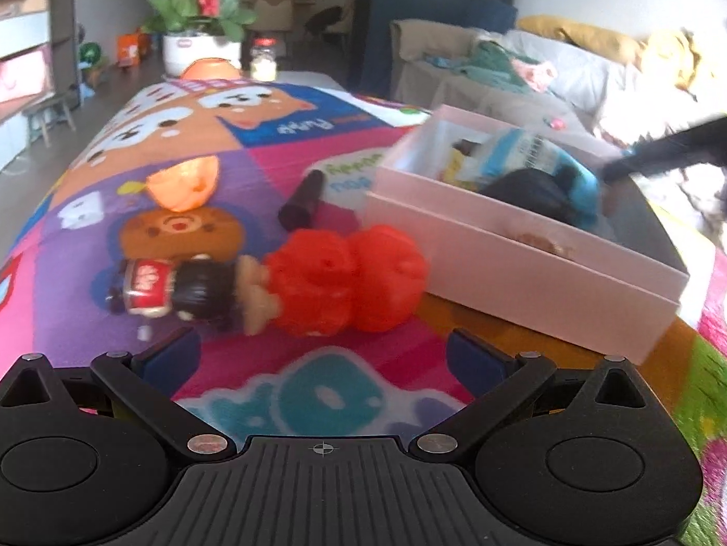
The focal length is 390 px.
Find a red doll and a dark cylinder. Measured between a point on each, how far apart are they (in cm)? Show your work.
Red doll: at (336, 281), depth ~ 16.3 cm
Dark cylinder: at (302, 203), depth ~ 27.6 cm
Offset across the image ~ 4.6 cm
Depth offset = 27.6 - 16.3 = 11.3 cm
Straight-line distance = sqrt(offset across the image**2 + depth offset**2) = sqrt(4.6**2 + 11.3**2) = 12.2 cm
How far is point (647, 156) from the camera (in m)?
0.170
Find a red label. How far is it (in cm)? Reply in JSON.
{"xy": [164, 291], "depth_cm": 16.9}
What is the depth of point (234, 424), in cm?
14.1
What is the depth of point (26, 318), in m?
0.162
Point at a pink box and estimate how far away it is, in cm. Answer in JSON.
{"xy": [529, 278], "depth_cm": 18.2}
